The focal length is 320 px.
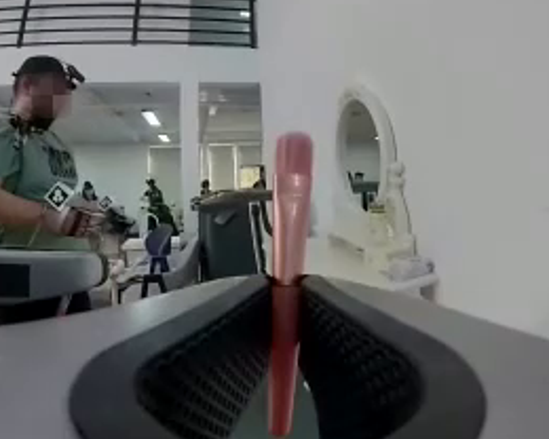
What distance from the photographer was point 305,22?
2034 millimetres

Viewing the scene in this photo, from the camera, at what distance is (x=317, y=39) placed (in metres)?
1.859

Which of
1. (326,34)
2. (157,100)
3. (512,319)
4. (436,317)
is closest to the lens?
(436,317)

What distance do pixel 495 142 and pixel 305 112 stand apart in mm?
1611

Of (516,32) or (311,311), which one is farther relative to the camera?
(516,32)

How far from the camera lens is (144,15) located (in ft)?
10.922

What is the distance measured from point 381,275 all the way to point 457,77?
30.65 inches

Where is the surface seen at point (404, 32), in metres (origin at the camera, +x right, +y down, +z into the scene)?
(0.528, -0.730, 1.064)

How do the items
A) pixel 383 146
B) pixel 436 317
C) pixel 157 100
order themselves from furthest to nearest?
1. pixel 157 100
2. pixel 383 146
3. pixel 436 317

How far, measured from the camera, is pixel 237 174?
619.1cm

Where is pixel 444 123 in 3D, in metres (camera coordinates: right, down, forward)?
(0.590, -0.309, 0.977)

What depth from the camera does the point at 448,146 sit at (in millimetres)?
979

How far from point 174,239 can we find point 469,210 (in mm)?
2253

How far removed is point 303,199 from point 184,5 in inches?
173.51

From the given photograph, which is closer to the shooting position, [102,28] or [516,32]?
[516,32]

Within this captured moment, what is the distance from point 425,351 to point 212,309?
59 mm

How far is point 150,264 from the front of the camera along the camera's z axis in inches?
93.28

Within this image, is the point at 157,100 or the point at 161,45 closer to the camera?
the point at 161,45

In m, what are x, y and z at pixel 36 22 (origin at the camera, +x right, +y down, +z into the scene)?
(-3.116, -2.285, 3.023)

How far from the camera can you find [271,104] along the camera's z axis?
313.9 centimetres

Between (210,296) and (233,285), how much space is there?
10 millimetres

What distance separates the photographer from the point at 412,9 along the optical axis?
983 millimetres

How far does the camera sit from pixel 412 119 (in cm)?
113.2
